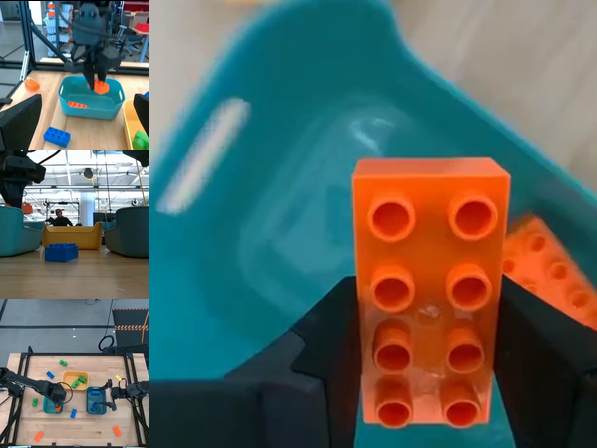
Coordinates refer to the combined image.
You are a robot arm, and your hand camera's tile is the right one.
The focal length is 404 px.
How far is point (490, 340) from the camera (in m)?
0.091
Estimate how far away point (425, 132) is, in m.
0.194
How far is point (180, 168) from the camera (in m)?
0.138
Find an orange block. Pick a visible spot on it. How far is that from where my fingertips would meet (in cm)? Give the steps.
Where the fingertips would meet: pixel (423, 298), depth ≈ 11.0 cm
Orange block: pixel (427, 269), depth ≈ 8.9 cm
Forward = object depth - fingertip depth = 8.9 - 11.0 = -2.1 cm
Right of the fingertips ≈ -0.1 cm
Down from the fingertips ≈ -1.0 cm
Straight-line distance = sqrt(forward^2 + right^2 + down^2) = sqrt((-2.1)^2 + (-0.1)^2 + (-1.0)^2) = 2.3 cm
